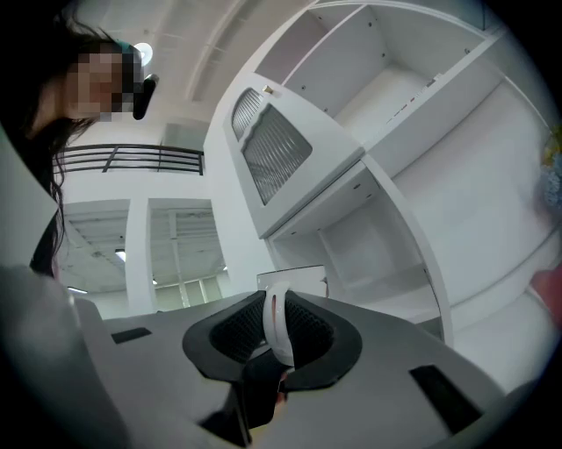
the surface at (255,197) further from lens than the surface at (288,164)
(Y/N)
Y.
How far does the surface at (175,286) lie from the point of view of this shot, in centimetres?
458.0 cm.
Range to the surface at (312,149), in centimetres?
22.1 cm.
